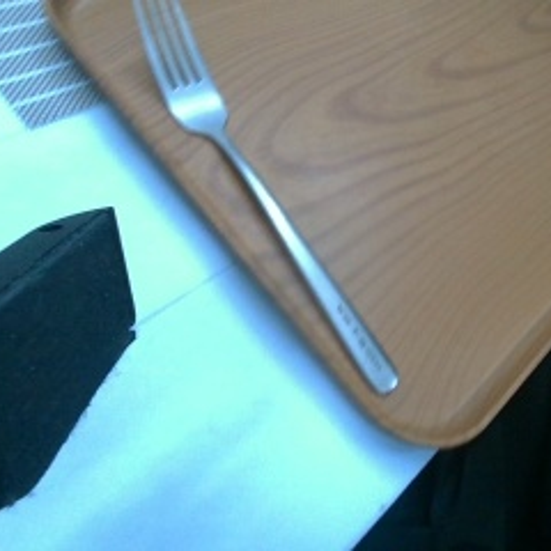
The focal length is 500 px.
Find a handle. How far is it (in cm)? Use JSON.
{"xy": [368, 354], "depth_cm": 19.5}
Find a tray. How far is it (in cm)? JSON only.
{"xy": [467, 132], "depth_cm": 26.9}
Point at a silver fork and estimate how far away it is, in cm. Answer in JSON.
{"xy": [189, 90], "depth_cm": 21.8}
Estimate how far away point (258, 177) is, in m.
0.211
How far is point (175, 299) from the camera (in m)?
0.186
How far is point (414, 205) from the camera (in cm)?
23.6
